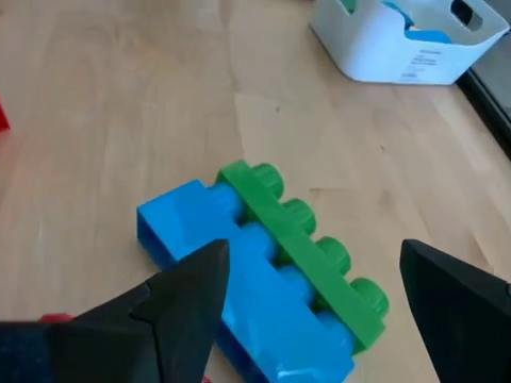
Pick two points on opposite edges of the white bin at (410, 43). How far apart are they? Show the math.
True span ~ 20.0 cm
Edges: (320, 42), (495, 42)
Span in pixels = 495 - 320 = 175 px
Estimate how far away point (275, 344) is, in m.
0.16
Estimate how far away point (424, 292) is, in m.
0.09
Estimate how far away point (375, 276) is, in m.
0.23
